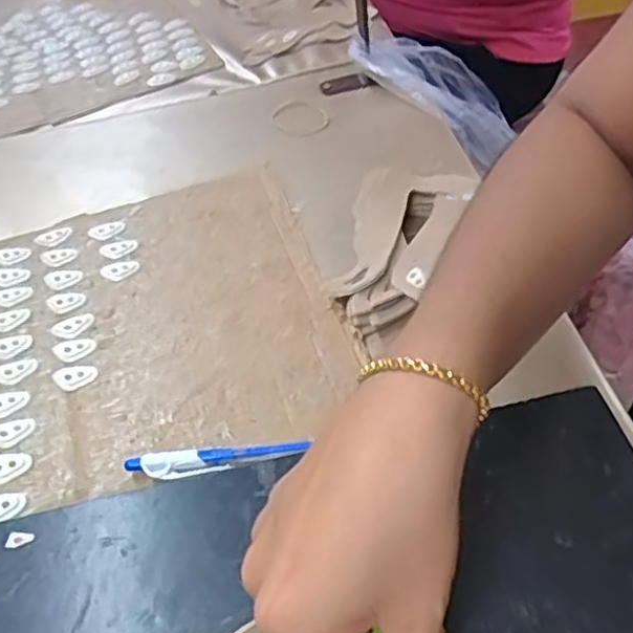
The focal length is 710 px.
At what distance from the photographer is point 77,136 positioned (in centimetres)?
58.6

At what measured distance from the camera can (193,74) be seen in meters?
0.642

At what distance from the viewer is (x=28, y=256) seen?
1.600 feet

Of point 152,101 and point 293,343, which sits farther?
point 152,101

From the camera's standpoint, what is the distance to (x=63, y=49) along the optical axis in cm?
69.3

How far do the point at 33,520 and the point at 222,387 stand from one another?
115mm

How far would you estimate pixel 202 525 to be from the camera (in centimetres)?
32.0

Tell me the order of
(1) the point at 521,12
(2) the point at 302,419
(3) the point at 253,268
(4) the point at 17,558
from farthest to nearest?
(1) the point at 521,12 > (3) the point at 253,268 > (2) the point at 302,419 > (4) the point at 17,558

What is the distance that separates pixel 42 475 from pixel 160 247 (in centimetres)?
17.1

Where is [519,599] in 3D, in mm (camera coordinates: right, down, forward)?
(81, 113, 280)

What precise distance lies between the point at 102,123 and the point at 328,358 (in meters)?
0.334

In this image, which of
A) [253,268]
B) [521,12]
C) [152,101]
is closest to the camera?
[253,268]

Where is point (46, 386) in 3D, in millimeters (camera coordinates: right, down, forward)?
(-153, 39, 406)

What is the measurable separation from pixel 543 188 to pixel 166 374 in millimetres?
226

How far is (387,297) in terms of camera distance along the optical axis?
411 millimetres

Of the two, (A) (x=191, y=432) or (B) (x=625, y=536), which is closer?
(B) (x=625, y=536)

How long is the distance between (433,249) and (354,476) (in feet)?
0.742

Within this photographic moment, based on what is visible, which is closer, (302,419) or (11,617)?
(11,617)

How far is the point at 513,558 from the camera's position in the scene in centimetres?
29.0

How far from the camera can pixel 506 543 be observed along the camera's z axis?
0.967 ft

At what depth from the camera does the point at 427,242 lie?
43.1 cm

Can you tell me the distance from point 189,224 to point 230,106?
16.0 cm

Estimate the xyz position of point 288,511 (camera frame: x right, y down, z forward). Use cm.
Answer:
(-1.0, 6.7, 24.4)
